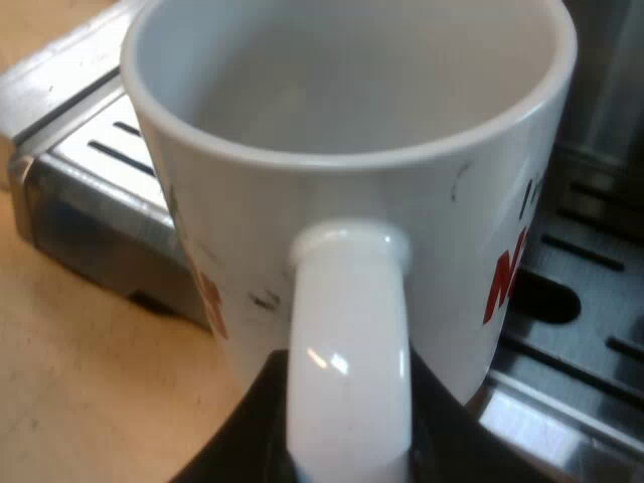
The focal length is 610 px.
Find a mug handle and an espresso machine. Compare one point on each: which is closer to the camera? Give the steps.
Mug handle: at (349, 392), depth ≈ 7.3 cm
Espresso machine: at (559, 397), depth ≈ 19.1 cm
Depths: 7.3 < 19.1
Answer: mug handle
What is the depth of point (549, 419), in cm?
18.6
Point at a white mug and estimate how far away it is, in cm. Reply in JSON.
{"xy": [398, 165], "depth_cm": 8.8}
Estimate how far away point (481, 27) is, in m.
0.133
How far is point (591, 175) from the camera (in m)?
0.254
